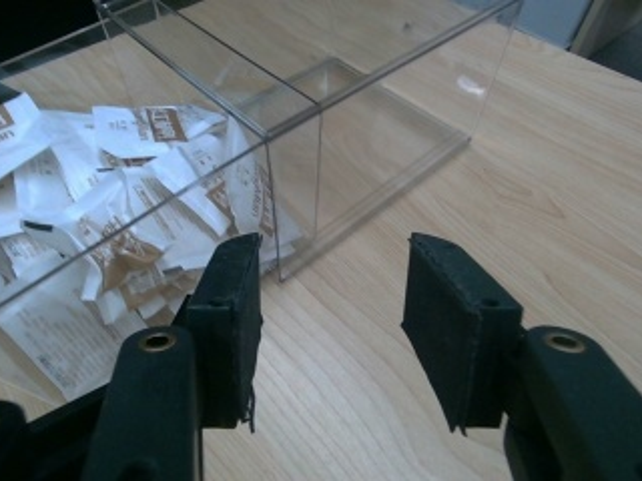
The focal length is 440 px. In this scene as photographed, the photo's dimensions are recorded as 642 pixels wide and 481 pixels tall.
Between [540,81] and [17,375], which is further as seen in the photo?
[540,81]

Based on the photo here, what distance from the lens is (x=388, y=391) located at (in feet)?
0.722

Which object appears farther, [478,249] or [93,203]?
[478,249]

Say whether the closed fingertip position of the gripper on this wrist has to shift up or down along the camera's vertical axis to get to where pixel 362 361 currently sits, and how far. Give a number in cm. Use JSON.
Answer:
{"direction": "down", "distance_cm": 5.7}

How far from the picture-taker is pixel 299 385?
8.68 inches

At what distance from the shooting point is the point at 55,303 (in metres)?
0.150

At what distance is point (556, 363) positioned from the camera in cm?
6.4

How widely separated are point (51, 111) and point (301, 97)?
0.153m

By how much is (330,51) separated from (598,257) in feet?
0.879

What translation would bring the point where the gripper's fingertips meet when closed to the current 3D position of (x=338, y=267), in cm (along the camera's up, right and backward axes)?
(-1.0, 0.7, -15.1)

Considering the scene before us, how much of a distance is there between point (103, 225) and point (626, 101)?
0.403m

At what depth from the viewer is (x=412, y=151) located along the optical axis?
0.270 meters

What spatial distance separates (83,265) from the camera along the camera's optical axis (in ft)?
0.483

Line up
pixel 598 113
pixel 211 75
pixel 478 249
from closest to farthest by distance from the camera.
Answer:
pixel 211 75, pixel 478 249, pixel 598 113

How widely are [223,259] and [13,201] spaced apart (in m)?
0.173

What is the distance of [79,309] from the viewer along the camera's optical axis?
163 millimetres

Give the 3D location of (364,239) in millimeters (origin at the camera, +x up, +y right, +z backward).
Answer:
(1, 27, -277)

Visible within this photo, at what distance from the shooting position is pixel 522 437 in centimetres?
6.9

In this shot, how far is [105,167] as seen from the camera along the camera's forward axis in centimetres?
21.6

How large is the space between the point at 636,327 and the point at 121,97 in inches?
13.10

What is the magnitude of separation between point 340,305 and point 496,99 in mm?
236

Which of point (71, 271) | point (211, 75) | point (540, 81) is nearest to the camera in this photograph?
point (71, 271)

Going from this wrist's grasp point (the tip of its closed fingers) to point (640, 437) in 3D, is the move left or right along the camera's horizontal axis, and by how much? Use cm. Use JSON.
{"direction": "right", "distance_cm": 3.4}

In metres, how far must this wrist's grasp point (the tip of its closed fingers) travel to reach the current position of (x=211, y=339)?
0.047

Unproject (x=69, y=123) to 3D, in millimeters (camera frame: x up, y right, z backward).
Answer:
(66, -141, -236)

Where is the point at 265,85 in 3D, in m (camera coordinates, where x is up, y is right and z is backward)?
(0.070, -0.025, -0.196)

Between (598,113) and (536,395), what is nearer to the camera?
(536,395)
